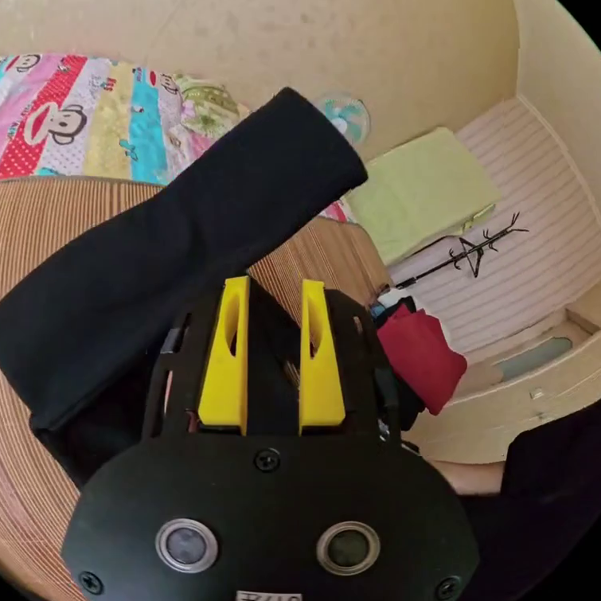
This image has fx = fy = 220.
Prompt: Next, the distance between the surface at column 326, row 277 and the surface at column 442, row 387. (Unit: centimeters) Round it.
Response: 55 centimeters

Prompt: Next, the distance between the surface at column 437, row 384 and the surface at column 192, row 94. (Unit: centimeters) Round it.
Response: 142 centimeters

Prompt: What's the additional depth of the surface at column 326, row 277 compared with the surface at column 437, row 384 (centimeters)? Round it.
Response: 18 centimeters

